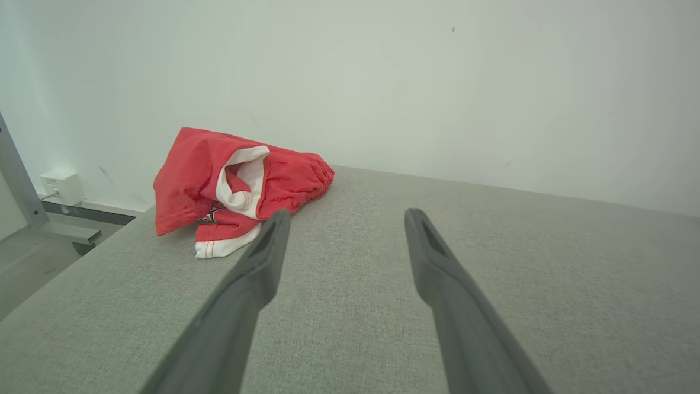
(1) Is the separation between the spot at pixel (218, 73) and the camera under 280mm? (Y/N)
Solution: N
(2) quick q: the spot at pixel (110, 12) under 300mm from the cam? (Y/N)
Solution: N
(3) Order the spot at pixel (633, 377) and the wall socket seen at (61, 186) by distance to the camera: which is closest?
Solution: the spot at pixel (633, 377)
(4) How far does the camera sit from the spot at pixel (555, 250)? A rough figure will do.
Solution: 321mm
(5) What's the distance to the spot at pixel (33, 9) from the camera position? A rough figure will do.
Solution: 621mm
